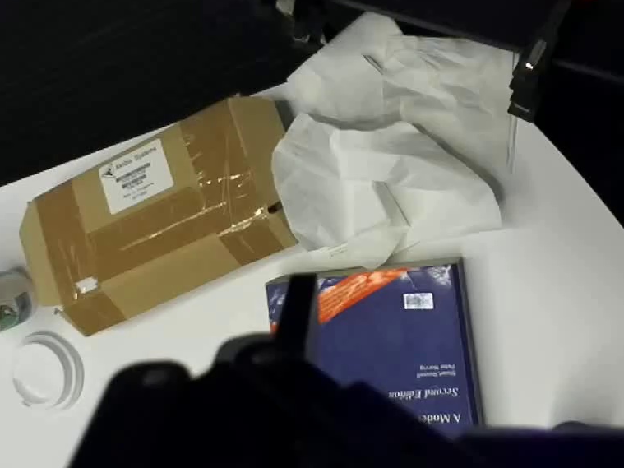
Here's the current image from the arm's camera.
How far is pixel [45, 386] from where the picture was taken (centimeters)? 70.5 centimeters
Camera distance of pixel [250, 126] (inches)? 23.0 inches
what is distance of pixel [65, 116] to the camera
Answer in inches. 68.0 inches
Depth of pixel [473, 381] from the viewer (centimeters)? 54.1 centimeters
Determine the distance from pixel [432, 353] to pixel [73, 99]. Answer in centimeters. 147.3 centimeters
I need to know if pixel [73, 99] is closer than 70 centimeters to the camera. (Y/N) N
